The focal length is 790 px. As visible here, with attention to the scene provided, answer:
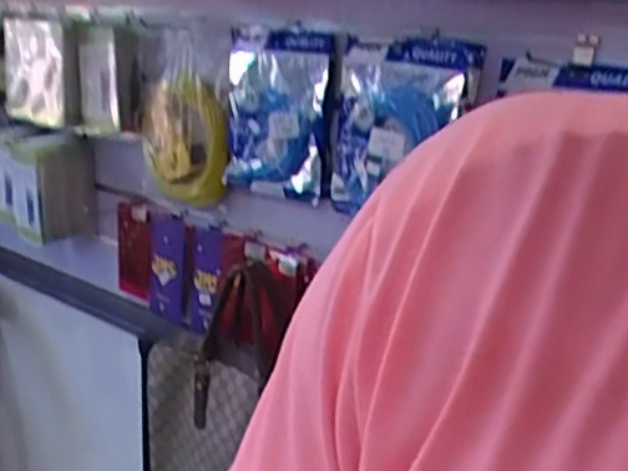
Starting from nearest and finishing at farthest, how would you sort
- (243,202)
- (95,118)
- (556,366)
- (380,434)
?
(556,366)
(380,434)
(243,202)
(95,118)

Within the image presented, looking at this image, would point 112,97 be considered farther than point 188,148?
Yes

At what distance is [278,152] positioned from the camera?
108.0 cm

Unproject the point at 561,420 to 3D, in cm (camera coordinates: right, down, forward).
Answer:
(5.9, 4.4, 19.0)

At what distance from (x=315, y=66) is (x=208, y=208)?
29.5 cm

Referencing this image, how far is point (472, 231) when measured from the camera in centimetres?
22.3

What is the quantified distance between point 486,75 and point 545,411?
73.5 centimetres

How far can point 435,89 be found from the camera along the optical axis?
2.928 feet

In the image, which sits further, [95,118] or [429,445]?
[95,118]

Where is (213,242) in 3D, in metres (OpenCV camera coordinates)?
(-0.155, 0.011, 1.207)

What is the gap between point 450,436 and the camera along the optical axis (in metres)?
0.203

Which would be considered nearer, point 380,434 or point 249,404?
point 380,434

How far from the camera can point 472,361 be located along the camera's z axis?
20.5 centimetres

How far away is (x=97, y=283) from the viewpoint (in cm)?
143.3

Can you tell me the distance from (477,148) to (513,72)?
2.189 ft

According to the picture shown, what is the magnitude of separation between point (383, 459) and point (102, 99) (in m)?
1.337

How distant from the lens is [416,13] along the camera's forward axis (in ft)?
2.986

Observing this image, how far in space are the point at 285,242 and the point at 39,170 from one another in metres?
0.447

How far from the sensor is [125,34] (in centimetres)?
130.9

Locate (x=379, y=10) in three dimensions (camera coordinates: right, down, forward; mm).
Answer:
(76, -263, 922)

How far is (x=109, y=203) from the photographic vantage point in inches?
50.82

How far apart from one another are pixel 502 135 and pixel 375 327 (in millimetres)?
69

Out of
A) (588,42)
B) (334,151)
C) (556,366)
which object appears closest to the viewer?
(556,366)
